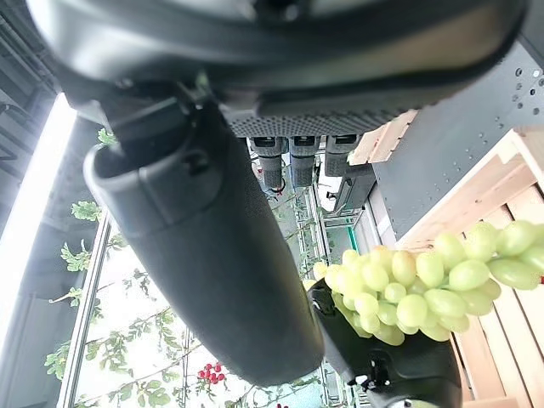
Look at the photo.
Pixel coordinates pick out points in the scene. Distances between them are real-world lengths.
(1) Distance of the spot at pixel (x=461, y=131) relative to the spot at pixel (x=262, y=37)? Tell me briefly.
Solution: About 69.3 centimeters apart.
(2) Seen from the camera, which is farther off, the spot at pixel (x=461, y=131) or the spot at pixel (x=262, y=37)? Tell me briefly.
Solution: My answer is the spot at pixel (x=461, y=131).
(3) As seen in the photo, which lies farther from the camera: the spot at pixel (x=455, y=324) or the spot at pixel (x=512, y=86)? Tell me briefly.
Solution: Probably the spot at pixel (x=512, y=86).
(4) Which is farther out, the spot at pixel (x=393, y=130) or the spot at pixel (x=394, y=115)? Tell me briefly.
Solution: I'd go with the spot at pixel (x=393, y=130).
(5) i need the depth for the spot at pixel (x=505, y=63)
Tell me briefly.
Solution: 44.4 centimeters from the camera.
